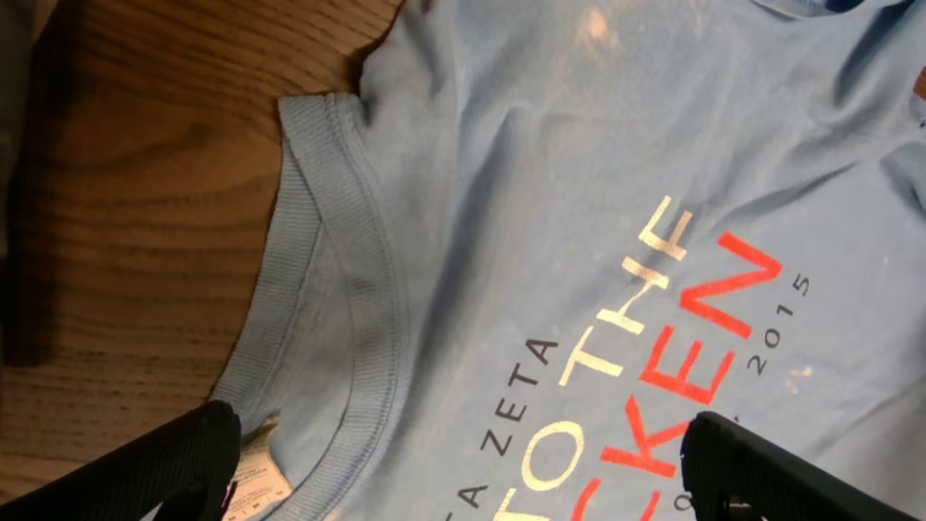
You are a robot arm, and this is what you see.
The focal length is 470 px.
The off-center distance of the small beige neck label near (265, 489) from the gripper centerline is 74 millimetres left.
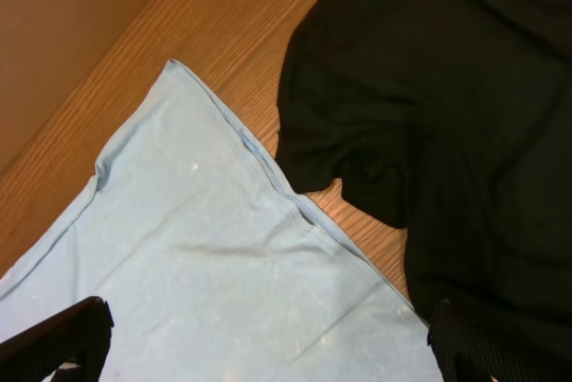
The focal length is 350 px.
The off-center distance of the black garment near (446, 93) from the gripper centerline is 180 millimetres right.
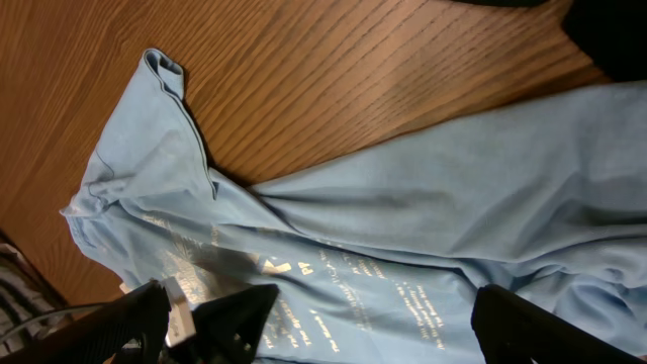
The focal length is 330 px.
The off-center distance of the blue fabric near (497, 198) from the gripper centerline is 128 millimetres right.
